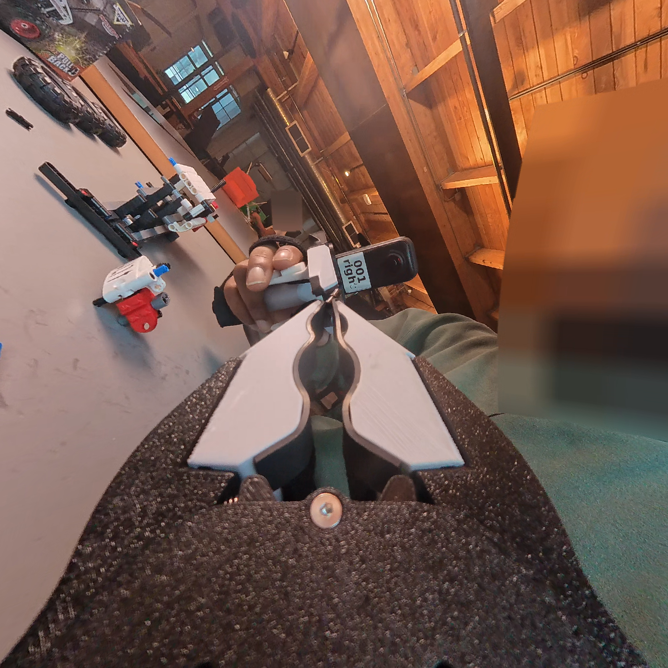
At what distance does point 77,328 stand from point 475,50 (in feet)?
10.874

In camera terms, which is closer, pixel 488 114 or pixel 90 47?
pixel 90 47

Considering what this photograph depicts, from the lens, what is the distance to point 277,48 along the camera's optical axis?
4957 millimetres

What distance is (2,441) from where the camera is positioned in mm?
98

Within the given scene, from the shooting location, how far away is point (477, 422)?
0.243 ft

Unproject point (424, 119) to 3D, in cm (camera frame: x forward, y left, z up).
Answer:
(364.5, -117.4, 278.5)

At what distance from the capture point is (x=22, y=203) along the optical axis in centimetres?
18.1

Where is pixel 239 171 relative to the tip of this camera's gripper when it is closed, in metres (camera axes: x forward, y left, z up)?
(2.711, 0.962, 1.651)

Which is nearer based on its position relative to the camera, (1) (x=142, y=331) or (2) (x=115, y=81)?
(1) (x=142, y=331)

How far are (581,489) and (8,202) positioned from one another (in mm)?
447

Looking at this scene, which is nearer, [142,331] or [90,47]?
[142,331]

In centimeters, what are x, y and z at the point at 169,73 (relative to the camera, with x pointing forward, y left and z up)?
(431.5, 252.5, 401.4)

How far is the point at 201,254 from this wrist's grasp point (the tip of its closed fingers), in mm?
421

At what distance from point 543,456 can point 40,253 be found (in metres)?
0.402

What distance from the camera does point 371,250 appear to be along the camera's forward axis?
0.950ft

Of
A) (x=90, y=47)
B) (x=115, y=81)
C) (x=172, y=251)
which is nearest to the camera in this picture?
(x=172, y=251)

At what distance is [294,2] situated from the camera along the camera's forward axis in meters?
3.438

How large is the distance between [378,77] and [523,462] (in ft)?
14.781

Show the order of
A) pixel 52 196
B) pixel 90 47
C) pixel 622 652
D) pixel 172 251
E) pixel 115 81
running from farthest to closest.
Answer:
pixel 115 81 > pixel 90 47 > pixel 172 251 > pixel 52 196 > pixel 622 652

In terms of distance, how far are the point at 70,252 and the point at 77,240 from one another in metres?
0.021

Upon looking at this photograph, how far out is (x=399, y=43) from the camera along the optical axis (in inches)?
128.79

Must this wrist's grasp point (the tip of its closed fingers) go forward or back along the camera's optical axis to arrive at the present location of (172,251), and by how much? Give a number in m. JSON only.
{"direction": "forward", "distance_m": 0.215}

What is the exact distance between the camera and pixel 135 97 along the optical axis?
30.19 inches

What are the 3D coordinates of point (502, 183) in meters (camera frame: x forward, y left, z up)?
(2.937, -1.763, 1.581)

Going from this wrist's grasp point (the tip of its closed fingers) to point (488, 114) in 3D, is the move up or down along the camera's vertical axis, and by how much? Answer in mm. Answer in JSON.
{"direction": "up", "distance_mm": 1989}

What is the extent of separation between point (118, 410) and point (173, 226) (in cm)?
23.1

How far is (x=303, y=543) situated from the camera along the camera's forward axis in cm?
4.8
